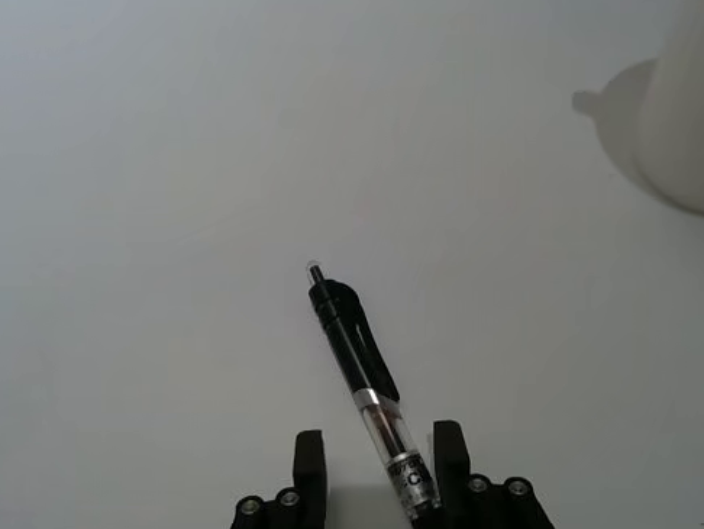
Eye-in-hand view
Input: For this image, is the spot at (9,418) less than 100 millimetres away from the camera? Write 1 for yes and 0 for no.
Output: 0
Input: Find the depth of the spot at (209,377).
Output: 203 millimetres
Input: What is the true 3D distance from the spot at (9,418) to the spot at (209,377)?
Output: 70 millimetres
Input: How much further away from here is the spot at (204,10) than the spot at (409,407)?
Output: 95 millimetres
